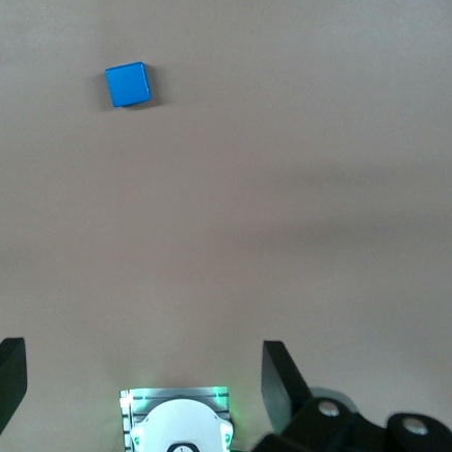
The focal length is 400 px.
Q: The blue block near (127, 80) is how far from the camera? I need it in centimetres. Number only.
A: 52.1
Q: Tell me if the blue block near (127, 80) is further right than the fingers. Return a boolean.
A: False
Q: tell me up or down in the wrist image to point at the blue block near (127, 80)
A: up
